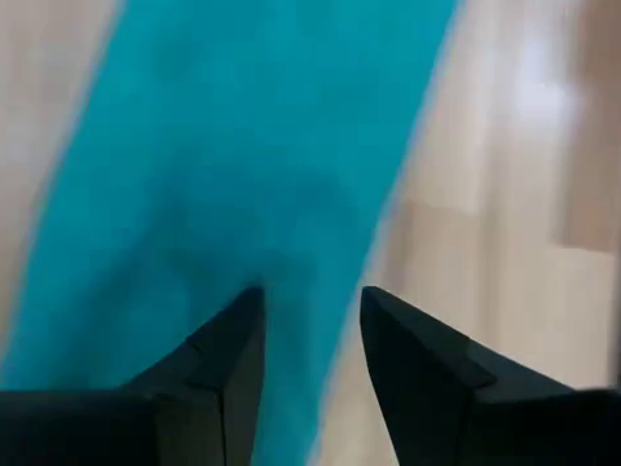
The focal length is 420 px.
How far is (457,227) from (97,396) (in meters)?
0.180

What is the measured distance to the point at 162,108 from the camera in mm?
130

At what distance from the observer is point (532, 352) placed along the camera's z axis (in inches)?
8.25

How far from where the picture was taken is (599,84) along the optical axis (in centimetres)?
22.2

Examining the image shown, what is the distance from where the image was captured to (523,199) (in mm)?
206

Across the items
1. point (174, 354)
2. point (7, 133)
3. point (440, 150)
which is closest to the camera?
point (174, 354)

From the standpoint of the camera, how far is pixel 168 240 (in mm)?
131

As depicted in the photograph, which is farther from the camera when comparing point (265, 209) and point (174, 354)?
point (265, 209)

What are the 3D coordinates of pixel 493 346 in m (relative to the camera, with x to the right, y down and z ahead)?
(0.084, 0.053, 0.200)

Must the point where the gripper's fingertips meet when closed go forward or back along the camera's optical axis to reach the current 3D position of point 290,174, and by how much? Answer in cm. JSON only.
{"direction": "forward", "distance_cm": 3.6}

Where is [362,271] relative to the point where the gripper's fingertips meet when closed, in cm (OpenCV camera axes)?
(1.8, -0.5, 5.6)

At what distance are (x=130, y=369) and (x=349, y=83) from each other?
0.125m

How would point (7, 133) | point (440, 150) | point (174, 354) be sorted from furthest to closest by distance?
1. point (440, 150)
2. point (7, 133)
3. point (174, 354)

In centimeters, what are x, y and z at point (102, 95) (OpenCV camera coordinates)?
(-6.4, -4.2, 12.4)

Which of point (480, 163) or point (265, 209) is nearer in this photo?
point (265, 209)

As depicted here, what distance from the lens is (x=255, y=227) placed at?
14.1cm

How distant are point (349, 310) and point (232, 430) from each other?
0.103m

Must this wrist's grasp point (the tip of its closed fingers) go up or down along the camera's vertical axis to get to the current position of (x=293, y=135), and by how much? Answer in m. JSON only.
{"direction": "up", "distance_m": 0.054}

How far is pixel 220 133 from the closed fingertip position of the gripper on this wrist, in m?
0.067

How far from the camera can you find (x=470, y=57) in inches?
7.55

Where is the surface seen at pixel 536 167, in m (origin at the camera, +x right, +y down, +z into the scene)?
(0.108, -0.031, 0.208)

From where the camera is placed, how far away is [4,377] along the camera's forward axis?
114 mm

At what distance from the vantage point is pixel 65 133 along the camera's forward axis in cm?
12.2

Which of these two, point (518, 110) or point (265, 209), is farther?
point (518, 110)

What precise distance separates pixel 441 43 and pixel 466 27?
17mm

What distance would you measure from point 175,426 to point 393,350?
56 millimetres

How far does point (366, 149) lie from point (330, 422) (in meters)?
0.106
